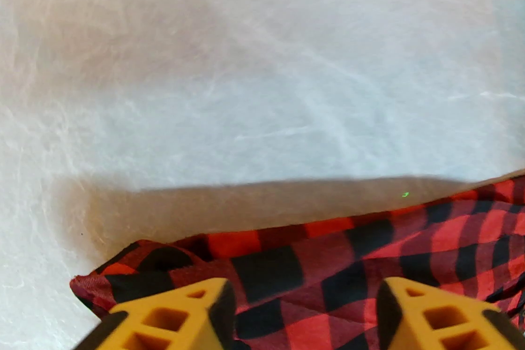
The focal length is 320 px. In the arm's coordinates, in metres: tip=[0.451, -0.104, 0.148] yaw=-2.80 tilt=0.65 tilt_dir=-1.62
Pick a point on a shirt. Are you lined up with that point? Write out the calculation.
Shirt: at (372, 251)
Spot straight below the gripper: (229, 212)
Error right in the picture ≈ 0.105 m
Error up in the picture ≈ -0.033 m
Picture right, in the arm's axes = (cos(yaw), sin(yaw)) = (cos(-2.80), sin(-2.80)) = (-0.942, -0.335)
Picture up, in the arm's axes = (-sin(yaw), cos(yaw)) = (0.335, -0.942)
Move = error right · picture right + error up · picture up = 0.105 · (-0.942, -0.335) + (-0.033) · (0.335, -0.942) = (-0.110, -0.004) m
New position = tip + move = (0.451, -0.104) + (-0.110, -0.004) = (0.341, -0.108) m
Distance to move = √((-0.110)² + (-0.004)²) = 0.110 m
Lined up (within 0.02 m)? 0.110 ≥ 0.02, so no
